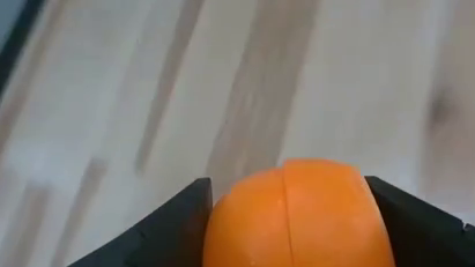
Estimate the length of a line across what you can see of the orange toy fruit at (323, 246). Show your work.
True size ~ 4.1 cm
Endpoints: (205, 246), (390, 246)
Size in the image = 390 - 205 = 185 px
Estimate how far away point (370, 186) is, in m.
0.097
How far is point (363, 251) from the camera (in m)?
0.077
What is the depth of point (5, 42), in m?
0.302
